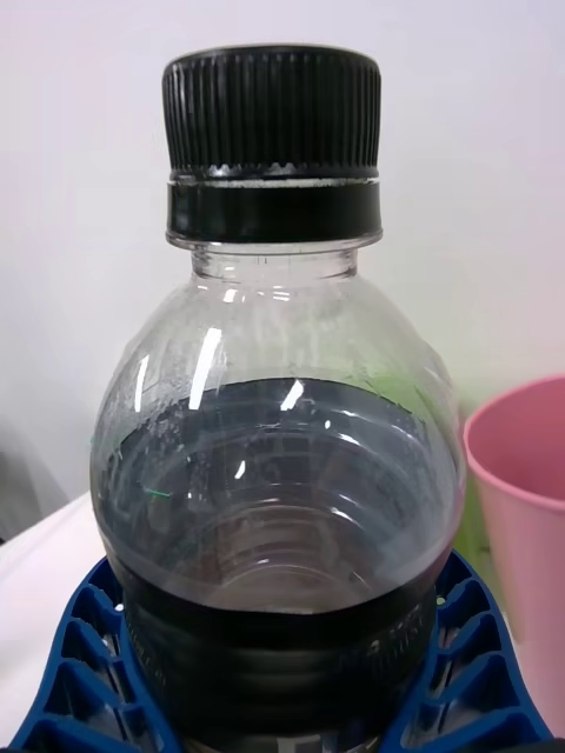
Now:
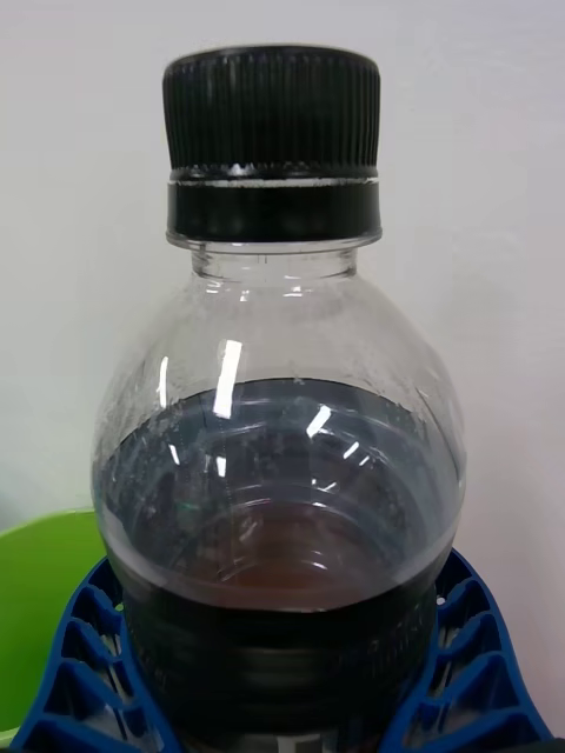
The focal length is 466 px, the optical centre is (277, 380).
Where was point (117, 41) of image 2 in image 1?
[359, 37]
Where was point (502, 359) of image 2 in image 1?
out of view
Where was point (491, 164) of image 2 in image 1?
out of view
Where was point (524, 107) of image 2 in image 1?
out of view
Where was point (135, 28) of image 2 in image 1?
[372, 23]
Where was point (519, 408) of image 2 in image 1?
out of view
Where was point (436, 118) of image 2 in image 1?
out of view
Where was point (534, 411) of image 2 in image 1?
out of view
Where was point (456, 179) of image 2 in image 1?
out of view
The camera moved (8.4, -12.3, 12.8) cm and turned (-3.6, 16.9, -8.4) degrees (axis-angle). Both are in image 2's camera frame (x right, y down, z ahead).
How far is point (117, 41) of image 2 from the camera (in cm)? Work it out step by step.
In image 1: (359, 37)
Lens distortion: too large to triangulate
Depth ≈ 23.9 cm
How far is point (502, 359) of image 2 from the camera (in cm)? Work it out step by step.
In image 1: out of view, so can't triangulate
Depth ≈ 21.9 cm
